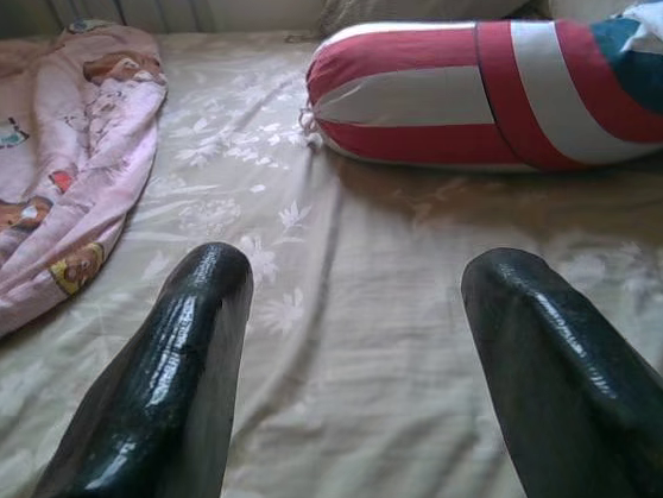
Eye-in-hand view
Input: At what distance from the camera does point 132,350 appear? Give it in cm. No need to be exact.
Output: 7
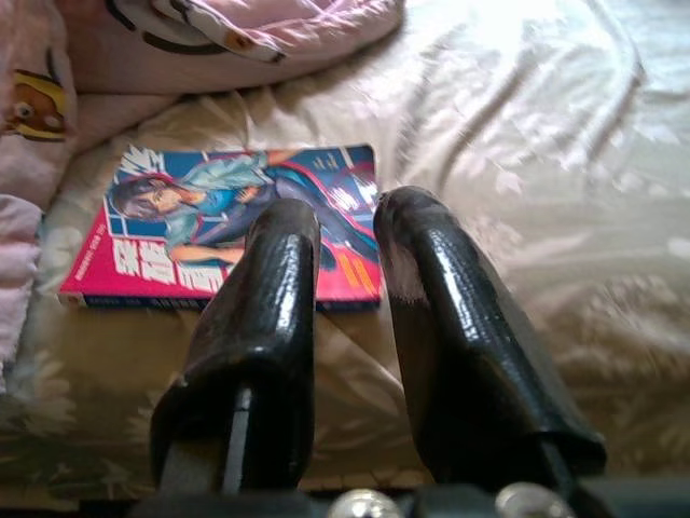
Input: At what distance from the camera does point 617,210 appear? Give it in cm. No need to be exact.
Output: 34
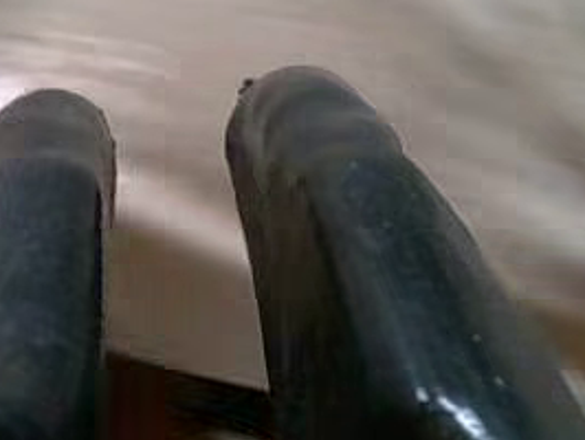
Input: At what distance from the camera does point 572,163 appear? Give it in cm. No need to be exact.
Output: 22
